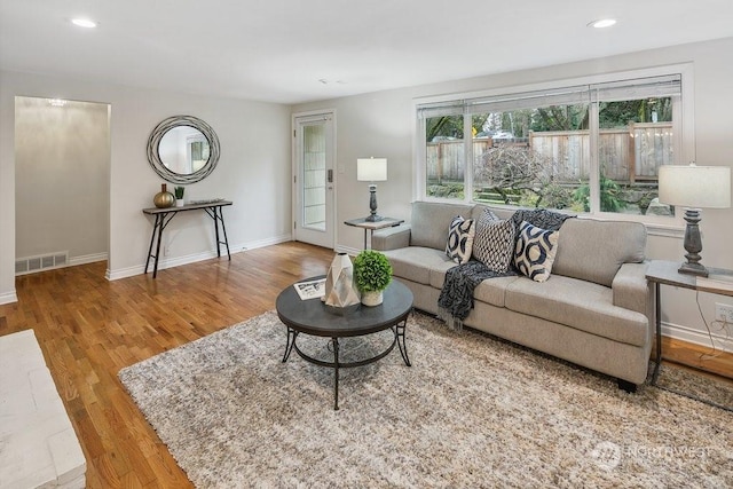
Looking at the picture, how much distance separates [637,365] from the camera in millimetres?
2199

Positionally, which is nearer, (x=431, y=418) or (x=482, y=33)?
(x=431, y=418)

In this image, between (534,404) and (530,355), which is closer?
(534,404)

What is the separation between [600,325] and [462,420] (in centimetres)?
103

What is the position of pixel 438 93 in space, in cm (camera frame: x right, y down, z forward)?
(80, -168, 432)

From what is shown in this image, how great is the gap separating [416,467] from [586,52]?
3.25 m

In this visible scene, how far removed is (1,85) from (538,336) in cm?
514

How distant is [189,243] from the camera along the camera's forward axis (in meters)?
5.27

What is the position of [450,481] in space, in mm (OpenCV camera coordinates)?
(357, 1005, 1647)

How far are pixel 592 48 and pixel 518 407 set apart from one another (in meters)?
2.71

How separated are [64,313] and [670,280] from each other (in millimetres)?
4723

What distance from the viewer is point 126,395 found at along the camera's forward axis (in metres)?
2.28

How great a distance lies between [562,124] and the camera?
3527mm

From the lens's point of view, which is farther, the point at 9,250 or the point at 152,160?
the point at 152,160

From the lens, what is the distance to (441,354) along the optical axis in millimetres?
2729

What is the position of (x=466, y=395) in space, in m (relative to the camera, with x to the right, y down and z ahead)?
(0.58, 0.87, 2.24)

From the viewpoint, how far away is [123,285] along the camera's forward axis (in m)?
4.33

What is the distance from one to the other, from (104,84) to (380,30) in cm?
339

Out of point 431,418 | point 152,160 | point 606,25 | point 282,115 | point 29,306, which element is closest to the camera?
point 431,418

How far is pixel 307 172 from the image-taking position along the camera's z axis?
6.21 metres

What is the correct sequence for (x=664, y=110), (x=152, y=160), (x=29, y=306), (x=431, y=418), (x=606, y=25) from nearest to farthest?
(x=431, y=418) → (x=606, y=25) → (x=664, y=110) → (x=29, y=306) → (x=152, y=160)

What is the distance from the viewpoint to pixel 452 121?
432 centimetres

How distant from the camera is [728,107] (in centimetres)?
268
